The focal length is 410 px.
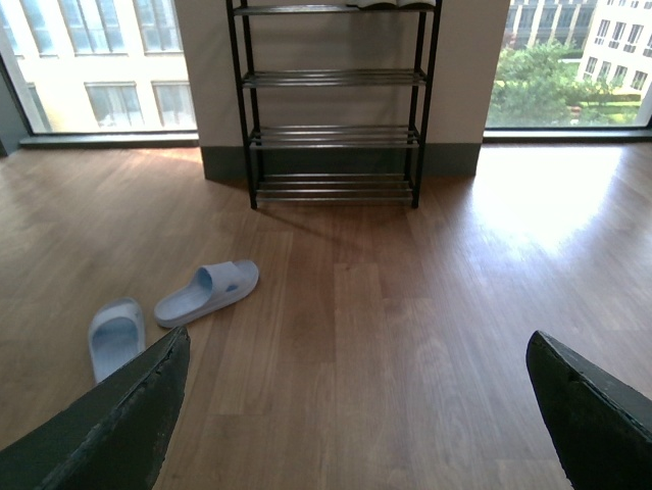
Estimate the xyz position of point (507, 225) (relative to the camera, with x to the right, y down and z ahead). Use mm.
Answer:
(514, -56, 1147)

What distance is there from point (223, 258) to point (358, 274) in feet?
1.111

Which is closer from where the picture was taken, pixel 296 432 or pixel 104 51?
pixel 296 432

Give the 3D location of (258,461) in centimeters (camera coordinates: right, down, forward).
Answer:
(-9.8, 31.7, 58.7)

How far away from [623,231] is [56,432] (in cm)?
135.3

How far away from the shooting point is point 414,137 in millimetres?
1326

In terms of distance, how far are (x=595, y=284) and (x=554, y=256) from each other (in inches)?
4.74

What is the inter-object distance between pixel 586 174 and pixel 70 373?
1626mm

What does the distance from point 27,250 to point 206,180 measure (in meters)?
0.578

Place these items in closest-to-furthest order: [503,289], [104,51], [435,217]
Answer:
[503,289]
[435,217]
[104,51]

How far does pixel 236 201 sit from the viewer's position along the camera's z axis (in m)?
1.284

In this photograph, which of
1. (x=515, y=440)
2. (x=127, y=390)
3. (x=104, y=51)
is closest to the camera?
(x=127, y=390)

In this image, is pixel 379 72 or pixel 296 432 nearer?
pixel 296 432

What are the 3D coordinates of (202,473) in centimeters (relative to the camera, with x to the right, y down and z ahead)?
(-17.7, 32.6, 57.2)

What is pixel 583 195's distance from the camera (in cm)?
128.9

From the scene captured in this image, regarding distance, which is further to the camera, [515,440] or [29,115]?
[29,115]

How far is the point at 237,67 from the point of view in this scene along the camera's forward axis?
44.63 inches

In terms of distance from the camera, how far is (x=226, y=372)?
2.365 ft

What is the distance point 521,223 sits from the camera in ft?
3.777

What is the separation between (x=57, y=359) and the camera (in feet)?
2.438

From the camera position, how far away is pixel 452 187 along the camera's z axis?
1.364 metres

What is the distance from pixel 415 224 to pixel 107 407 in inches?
44.43

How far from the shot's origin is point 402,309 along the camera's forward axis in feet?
2.796
